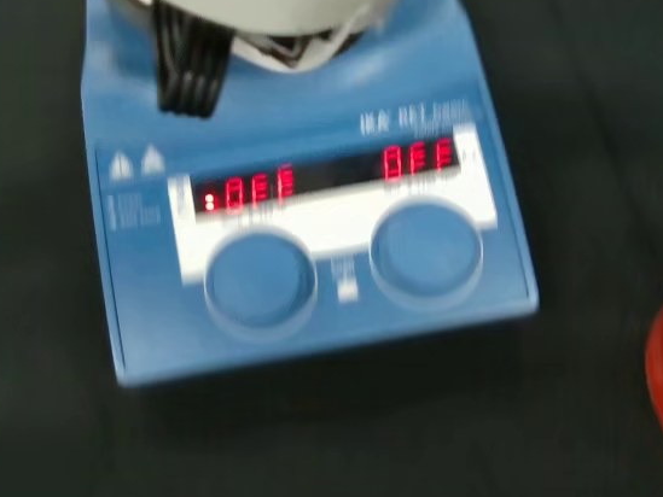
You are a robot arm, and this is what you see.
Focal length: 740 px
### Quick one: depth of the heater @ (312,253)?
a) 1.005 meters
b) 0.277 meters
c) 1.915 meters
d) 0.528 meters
b

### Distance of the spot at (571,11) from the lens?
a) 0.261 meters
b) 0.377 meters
b

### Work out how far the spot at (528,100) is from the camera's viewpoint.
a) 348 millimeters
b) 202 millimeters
a

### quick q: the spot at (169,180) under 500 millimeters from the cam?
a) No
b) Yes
b

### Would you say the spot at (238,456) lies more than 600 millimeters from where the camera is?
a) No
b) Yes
a

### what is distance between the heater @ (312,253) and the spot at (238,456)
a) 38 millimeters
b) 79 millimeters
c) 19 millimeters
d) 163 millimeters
b

